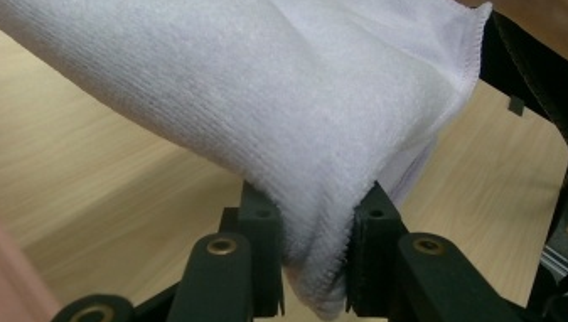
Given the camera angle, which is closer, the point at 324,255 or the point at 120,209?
the point at 324,255

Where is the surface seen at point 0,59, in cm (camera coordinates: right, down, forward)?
(-26.6, -9.5, 33.2)

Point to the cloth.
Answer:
(317, 248)

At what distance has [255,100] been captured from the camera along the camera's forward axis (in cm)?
8.7

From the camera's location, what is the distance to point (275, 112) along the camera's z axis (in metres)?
0.09

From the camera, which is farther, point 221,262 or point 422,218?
point 422,218

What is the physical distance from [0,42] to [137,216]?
242mm

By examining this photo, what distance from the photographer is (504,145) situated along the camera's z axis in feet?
1.51

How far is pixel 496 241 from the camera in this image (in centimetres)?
35.2

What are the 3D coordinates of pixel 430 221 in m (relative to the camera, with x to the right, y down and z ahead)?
(0.137, 0.057, 0.347)

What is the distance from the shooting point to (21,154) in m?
0.28

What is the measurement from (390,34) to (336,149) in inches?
3.25

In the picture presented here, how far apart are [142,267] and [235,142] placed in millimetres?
197

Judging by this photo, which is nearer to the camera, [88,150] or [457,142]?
[88,150]

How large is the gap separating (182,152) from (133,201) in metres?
0.06

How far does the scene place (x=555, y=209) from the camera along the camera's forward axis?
16.59 inches

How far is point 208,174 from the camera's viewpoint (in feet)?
1.02

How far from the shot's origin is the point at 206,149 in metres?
0.09
